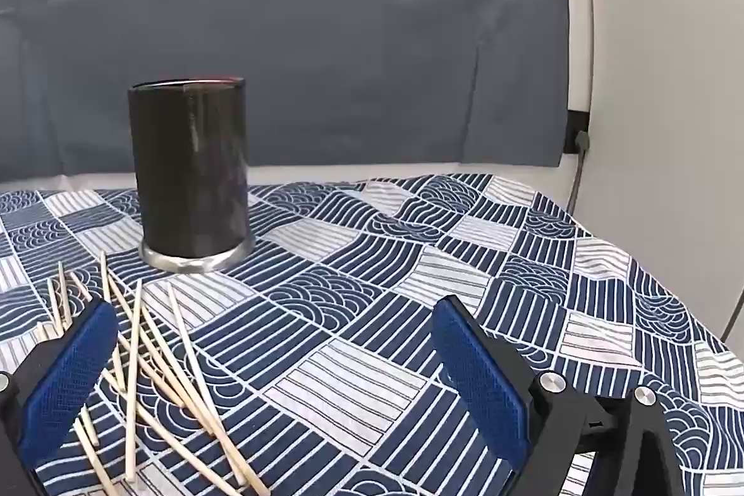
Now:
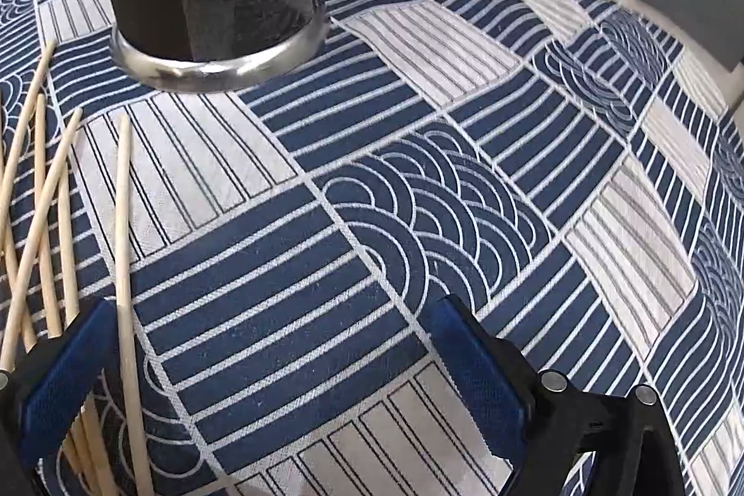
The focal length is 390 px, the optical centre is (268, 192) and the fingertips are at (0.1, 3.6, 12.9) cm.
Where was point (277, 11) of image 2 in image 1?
[230, 231]
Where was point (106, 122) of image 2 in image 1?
[156, 285]
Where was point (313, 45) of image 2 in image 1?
[248, 250]
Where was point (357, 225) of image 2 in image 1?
[286, 304]
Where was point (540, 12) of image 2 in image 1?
[374, 203]
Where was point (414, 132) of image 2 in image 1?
[305, 272]
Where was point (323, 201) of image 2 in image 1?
[269, 300]
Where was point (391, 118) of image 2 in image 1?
[294, 269]
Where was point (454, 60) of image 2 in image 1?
[321, 241]
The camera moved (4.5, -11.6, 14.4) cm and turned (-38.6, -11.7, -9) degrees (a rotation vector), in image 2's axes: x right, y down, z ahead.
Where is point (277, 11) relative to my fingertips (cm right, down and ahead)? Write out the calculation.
Match in image 1: (230, 231)
Lens distortion: too large to triangulate
Depth by eye ~ 15.0 cm
Right of the camera ~ 0.3 cm
Down from the camera ~ -7.6 cm
Offset = (right, down, depth) - fingertips = (0.3, -7.6, 15.0) - (0.1, 3.6, 12.9) = (0.2, -11.2, 2.1) cm
Would closing now pinch that exact spot? no
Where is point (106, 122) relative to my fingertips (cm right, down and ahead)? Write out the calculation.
Match in image 1: (156, 285)
Lens distortion: small
Without the rotation = (156, 285) rotated by (38.6, 11.7, 9) degrees = (244, -4)
Disparity in x = 244 - 106 = 138 px
Pixels from centre = 244 - 268 = -24 px
Depth = (focal length * move right - pixels from centre * move ahead) / disparity = (390 * 4.5 - (-24) * 14.4) / 138 = (1755 - (-345.6)) / 138 = 2100.6 / 138 = 15.2 cm
Right of the camera ~ -6.9 cm
Down from the camera ~ -3.0 cm
Offset = (right, down, depth) - fingertips = (-6.9, -3.0, 15.2) - (0.1, 3.6, 12.9) = (-7.0, -6.6, 2.3) cm
Would closing now pinch that exact spot? no
